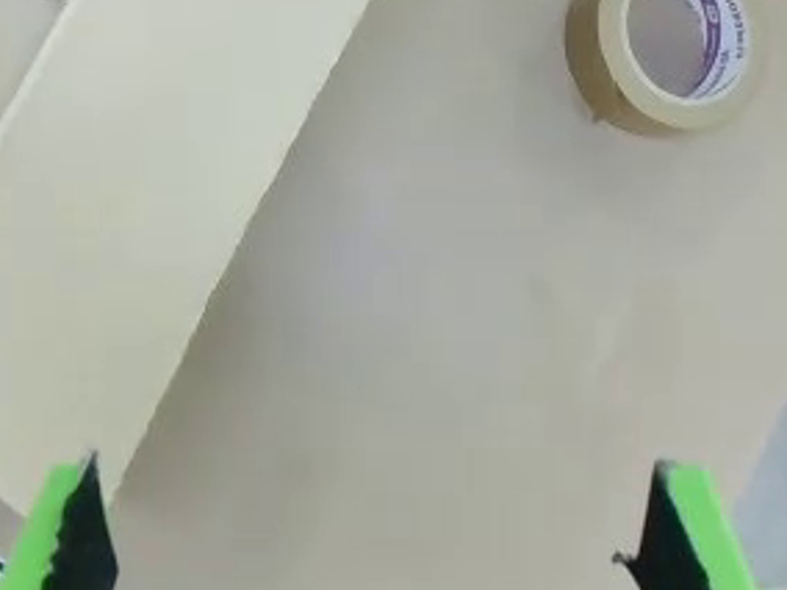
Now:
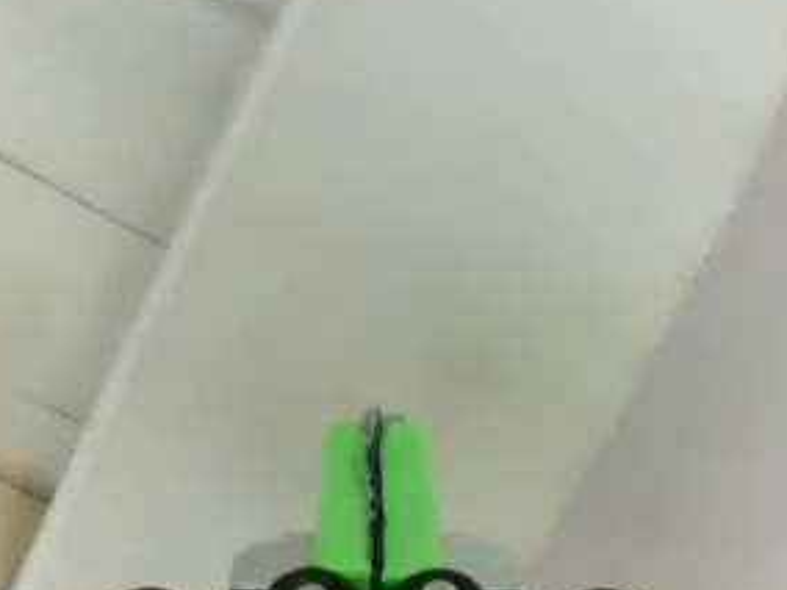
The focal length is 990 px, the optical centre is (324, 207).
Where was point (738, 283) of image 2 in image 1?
[406, 201]
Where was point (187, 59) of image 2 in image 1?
[18, 30]
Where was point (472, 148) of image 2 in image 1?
[187, 40]
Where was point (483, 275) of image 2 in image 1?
[189, 111]
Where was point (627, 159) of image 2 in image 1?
[275, 39]
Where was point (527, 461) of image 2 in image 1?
[213, 218]
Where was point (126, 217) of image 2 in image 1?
out of view
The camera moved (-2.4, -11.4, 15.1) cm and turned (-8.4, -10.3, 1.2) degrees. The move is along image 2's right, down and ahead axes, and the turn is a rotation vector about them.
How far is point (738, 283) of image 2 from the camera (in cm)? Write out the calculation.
Same point in image 1: (406, 201)
Lens distortion: too large to triangulate
Depth ~ 37.0 cm
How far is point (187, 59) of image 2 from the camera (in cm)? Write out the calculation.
Same point in image 1: (18, 30)
Lens distortion: too large to triangulate
Depth ~ 36.5 cm
